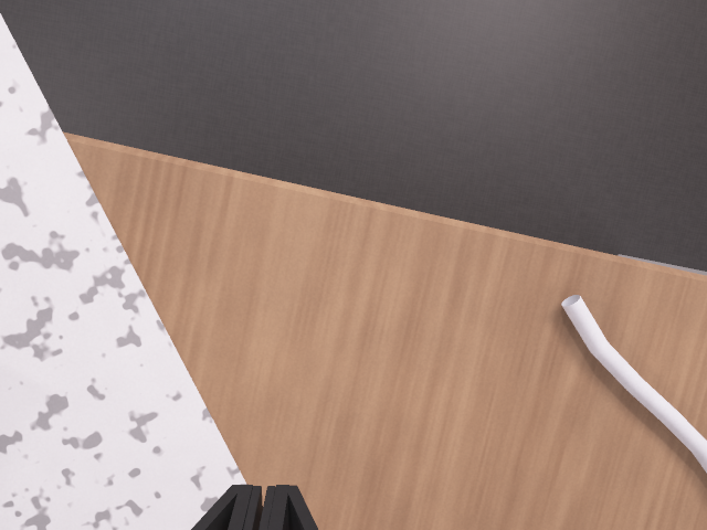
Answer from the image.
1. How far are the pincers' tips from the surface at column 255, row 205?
About 8.6 cm.
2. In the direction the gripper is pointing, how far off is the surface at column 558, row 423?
About 7.3 cm.
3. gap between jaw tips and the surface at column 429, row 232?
About 9.4 cm.
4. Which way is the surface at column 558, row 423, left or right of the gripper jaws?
Right.
